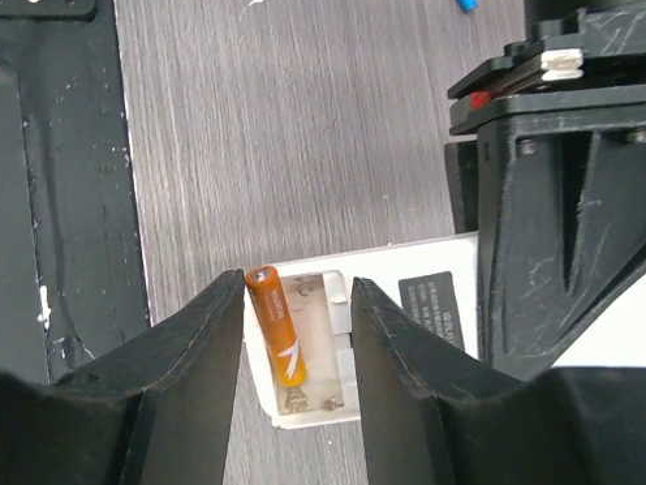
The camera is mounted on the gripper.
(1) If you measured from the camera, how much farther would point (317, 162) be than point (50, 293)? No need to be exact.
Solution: ~2 in
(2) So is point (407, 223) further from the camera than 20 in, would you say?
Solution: no
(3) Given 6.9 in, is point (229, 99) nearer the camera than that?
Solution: no
